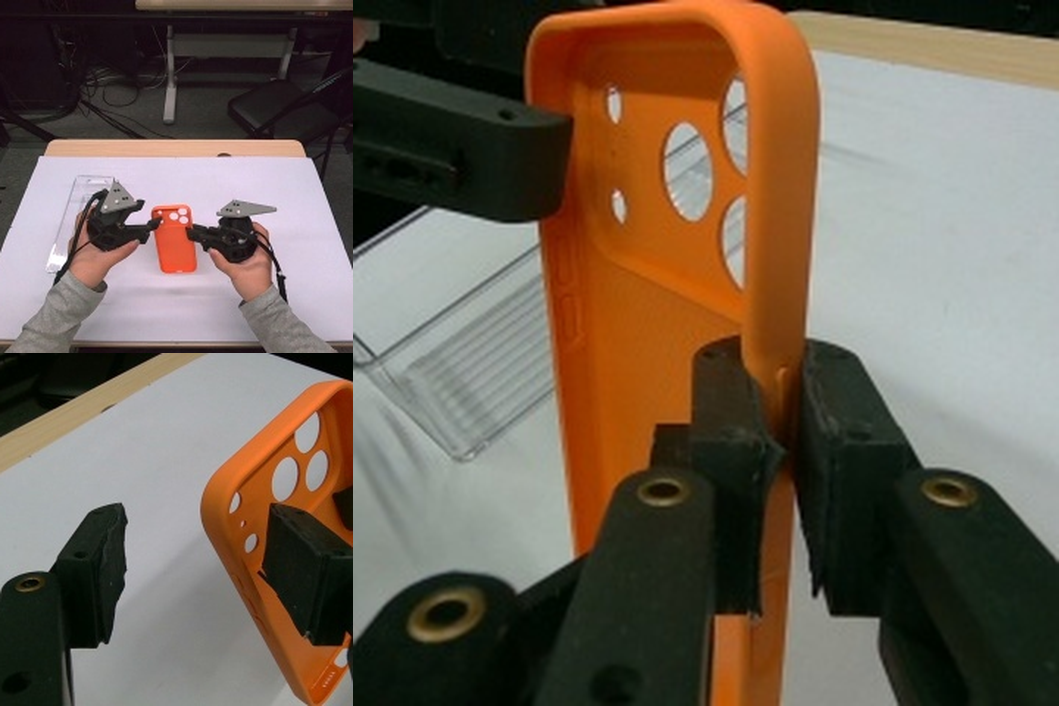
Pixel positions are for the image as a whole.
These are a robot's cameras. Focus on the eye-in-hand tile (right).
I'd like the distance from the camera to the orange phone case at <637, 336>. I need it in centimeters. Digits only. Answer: 12.9
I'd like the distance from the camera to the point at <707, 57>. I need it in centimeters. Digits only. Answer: 8.8
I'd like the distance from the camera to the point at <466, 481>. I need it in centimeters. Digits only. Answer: 29.7
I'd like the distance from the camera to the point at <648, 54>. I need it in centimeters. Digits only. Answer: 9.7
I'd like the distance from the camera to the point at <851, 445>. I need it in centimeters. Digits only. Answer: 7.1
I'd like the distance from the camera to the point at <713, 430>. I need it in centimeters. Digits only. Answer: 7.3
